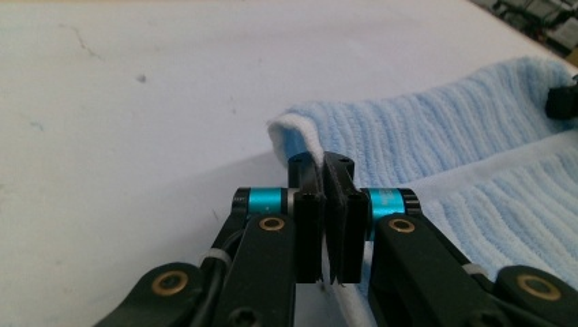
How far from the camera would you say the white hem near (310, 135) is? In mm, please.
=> 117 mm
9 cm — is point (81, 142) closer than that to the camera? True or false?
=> False
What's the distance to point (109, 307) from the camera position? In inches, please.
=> 4.1 in
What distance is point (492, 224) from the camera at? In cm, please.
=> 16.7 cm
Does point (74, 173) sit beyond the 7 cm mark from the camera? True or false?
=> True
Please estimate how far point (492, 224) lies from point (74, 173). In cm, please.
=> 21.7 cm
